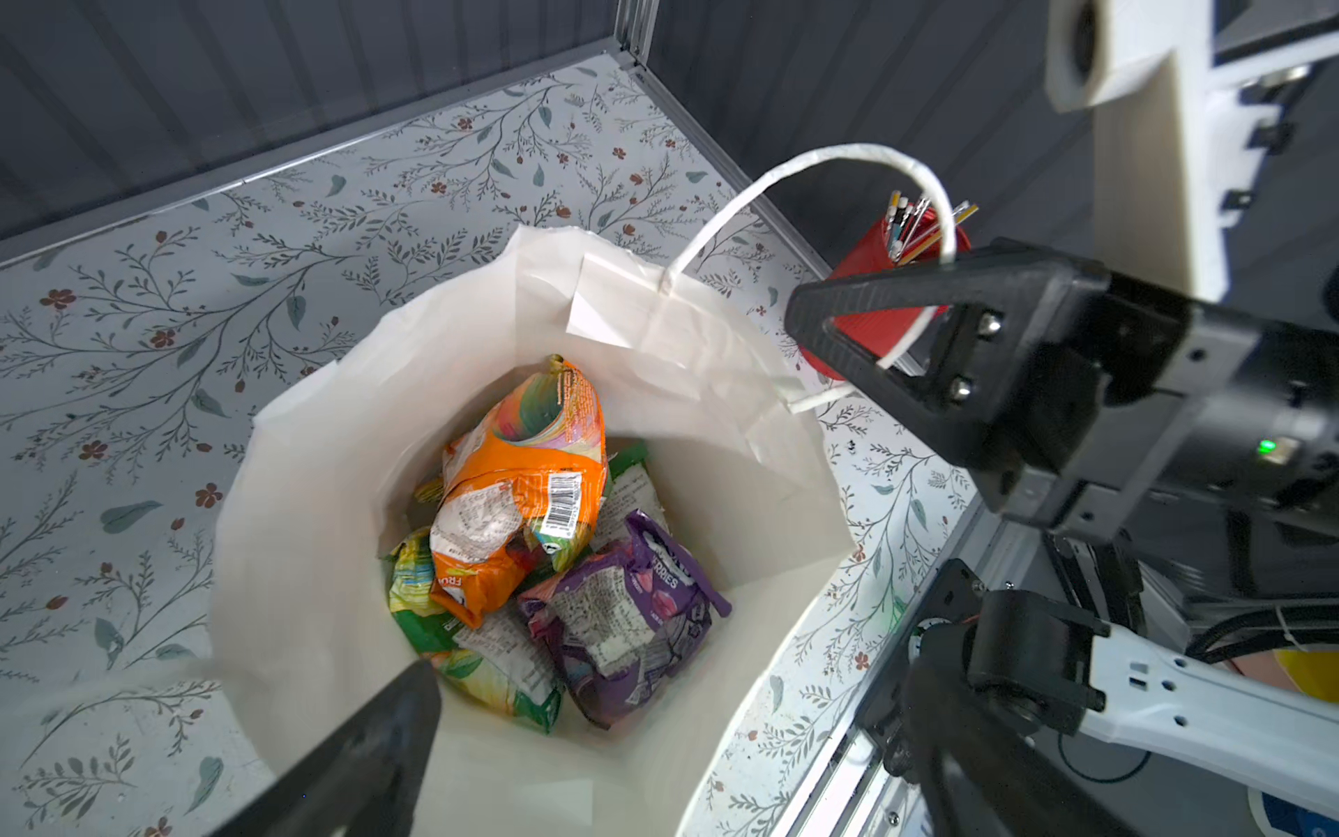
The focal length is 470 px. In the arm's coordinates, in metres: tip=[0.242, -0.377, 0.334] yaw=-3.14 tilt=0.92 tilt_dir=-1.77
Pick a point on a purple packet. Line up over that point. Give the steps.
Purple packet: at (621, 617)
Where the gripper would land: (577, 664)
Error right in the picture ≈ 0.017 m
Error up in the picture ≈ 0.021 m
Picture right, in the arm's axes = (cos(yaw), sin(yaw)) = (cos(-3.14), sin(-3.14)) = (-1.000, -0.002)
Picture up, in the arm's axes = (-sin(yaw), cos(yaw)) = (0.002, -1.000)
Move = error right · picture right + error up · picture up = 0.017 · (-1.000, -0.002) + 0.021 · (0.002, -1.000) = (-0.017, -0.021) m
Target = tip + move = (0.242, -0.377) + (-0.017, -0.021) = (0.225, -0.398) m
Distance to move = √((-0.017)² + (-0.021)²) = 0.027 m
Lined up already (within 0.02 m)? 0.027 ≥ 0.02, so no
